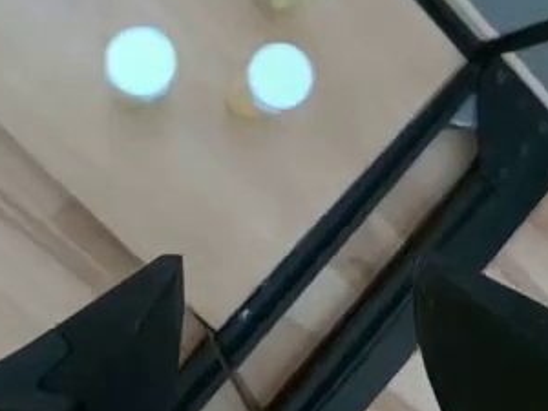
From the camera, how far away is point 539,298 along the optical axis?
395 mm

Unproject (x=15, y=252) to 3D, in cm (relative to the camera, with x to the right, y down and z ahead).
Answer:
(-13.7, 2.5, 30.8)

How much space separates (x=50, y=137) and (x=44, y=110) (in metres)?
0.013

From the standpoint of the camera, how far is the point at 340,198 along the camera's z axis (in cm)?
32.2

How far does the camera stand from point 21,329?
310 mm

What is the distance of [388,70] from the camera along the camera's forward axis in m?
0.310

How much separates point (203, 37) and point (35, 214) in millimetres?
129

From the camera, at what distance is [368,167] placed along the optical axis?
0.328 meters

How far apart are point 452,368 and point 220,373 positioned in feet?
0.804

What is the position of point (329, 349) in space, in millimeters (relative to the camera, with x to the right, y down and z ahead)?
(31, 81, 342)

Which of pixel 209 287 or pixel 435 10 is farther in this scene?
pixel 435 10

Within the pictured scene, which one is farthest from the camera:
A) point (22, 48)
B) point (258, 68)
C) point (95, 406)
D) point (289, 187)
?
point (289, 187)

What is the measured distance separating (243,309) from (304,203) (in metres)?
0.061

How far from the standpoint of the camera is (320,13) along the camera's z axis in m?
0.299

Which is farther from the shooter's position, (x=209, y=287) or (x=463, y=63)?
(x=463, y=63)

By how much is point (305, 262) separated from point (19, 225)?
0.153 meters

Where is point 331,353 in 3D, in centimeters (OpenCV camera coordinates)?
(3.2, 8.2, 33.8)

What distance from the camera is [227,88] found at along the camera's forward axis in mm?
288

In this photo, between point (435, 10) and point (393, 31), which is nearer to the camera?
point (393, 31)

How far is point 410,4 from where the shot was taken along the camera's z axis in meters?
0.311

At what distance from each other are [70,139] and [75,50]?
4.2cm

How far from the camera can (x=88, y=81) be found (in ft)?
0.889

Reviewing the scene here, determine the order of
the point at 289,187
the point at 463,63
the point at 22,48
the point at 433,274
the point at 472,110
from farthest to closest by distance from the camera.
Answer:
the point at 472,110 > the point at 463,63 > the point at 289,187 > the point at 22,48 > the point at 433,274
